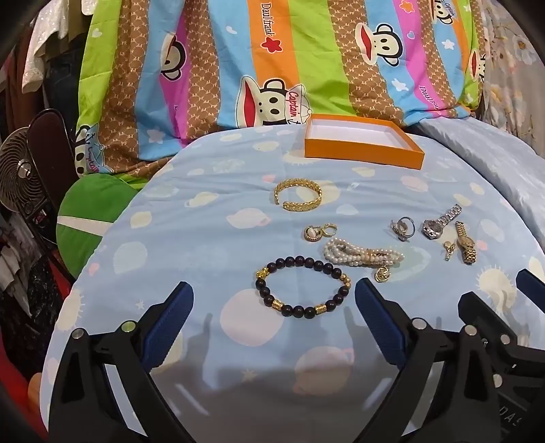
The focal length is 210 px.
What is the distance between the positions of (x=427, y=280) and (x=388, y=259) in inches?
1.74

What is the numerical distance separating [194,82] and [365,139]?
54.9 cm

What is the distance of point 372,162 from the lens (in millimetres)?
302

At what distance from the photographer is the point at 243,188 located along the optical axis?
268mm

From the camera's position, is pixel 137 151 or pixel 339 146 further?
pixel 137 151

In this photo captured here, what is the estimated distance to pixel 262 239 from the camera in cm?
19.7

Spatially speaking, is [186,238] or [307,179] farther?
[307,179]

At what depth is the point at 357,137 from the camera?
0.39 meters

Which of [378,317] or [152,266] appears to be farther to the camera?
[152,266]

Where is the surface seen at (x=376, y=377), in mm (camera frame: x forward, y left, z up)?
(93, -66, -99)

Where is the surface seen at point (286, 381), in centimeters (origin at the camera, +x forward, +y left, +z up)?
(10.1, -0.9, -9.8)

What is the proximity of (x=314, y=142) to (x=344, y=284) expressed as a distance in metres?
0.23

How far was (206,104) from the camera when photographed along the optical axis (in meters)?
0.54

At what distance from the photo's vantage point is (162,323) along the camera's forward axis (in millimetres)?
72

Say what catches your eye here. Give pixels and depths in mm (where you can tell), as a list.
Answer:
- gold watch (466,243)
- green cushion (88,211)
- striped cartoon-monkey blanket (272,68): 491 mm
- pearl bracelet (361,256)
- dark bead bracelet (303,289)
- silver watch (439,223): 182 mm

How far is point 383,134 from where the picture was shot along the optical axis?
0.42 m

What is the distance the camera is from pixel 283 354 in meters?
0.12

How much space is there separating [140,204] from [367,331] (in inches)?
12.41
